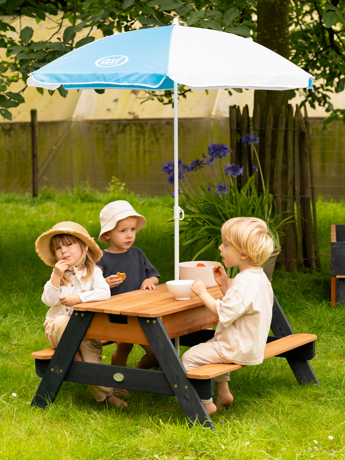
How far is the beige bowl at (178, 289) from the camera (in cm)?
585.2
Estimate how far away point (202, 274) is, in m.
6.168
